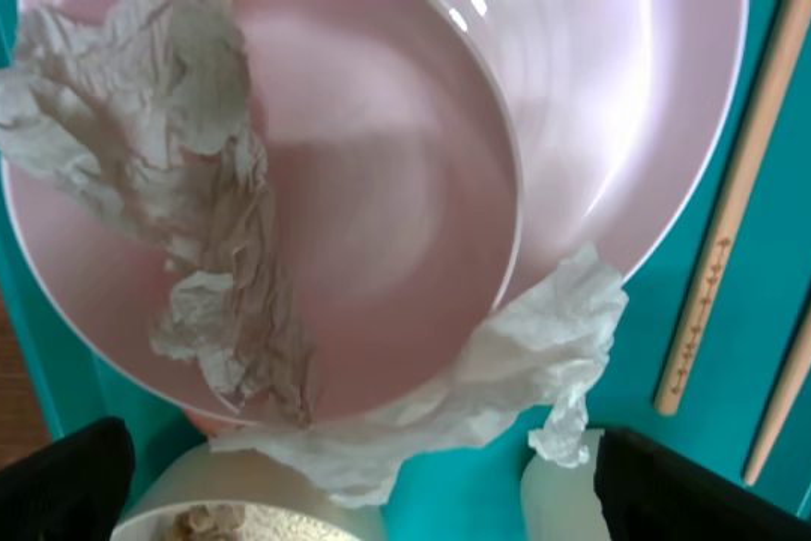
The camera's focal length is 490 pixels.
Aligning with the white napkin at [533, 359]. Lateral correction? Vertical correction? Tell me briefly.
Approximately 4.0 centimeters right and 0.3 centimeters up.
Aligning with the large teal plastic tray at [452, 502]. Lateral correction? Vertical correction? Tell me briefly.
Approximately 3.9 centimeters right and 11.5 centimeters down.
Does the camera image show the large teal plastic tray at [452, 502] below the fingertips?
Yes.
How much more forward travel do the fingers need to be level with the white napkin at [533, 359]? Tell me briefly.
About 2.4 centimeters.
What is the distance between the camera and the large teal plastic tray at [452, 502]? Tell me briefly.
Around 21.6 centimeters.
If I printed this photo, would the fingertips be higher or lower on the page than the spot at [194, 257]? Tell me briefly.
The fingertips are lower in the photo.
